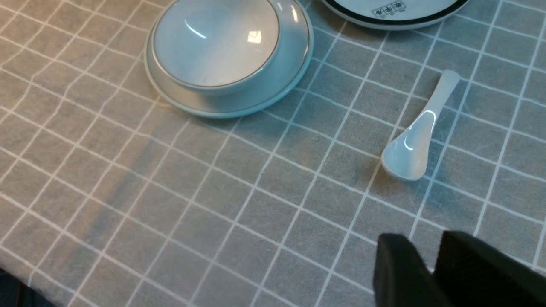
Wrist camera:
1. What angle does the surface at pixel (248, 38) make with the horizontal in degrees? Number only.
5
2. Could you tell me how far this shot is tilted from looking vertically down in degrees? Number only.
25
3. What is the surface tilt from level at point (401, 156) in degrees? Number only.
10
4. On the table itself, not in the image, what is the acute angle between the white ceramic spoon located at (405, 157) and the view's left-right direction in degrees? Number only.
60
